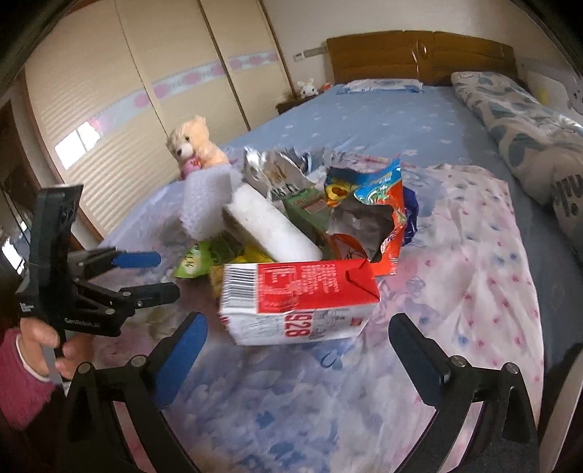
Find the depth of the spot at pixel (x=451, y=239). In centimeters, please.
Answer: The camera is 16.9 cm from the spot at pixel (x=451, y=239).
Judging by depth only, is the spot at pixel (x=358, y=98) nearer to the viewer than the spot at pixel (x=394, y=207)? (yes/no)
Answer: no
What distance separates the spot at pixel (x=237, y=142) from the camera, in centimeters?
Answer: 90.1 cm.
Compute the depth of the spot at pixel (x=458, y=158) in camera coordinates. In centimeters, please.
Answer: Roughly 41.2 cm.
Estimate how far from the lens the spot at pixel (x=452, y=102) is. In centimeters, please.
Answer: It's 82.2 cm away.
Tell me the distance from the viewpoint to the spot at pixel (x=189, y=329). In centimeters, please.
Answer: Looks like 8.8 cm.
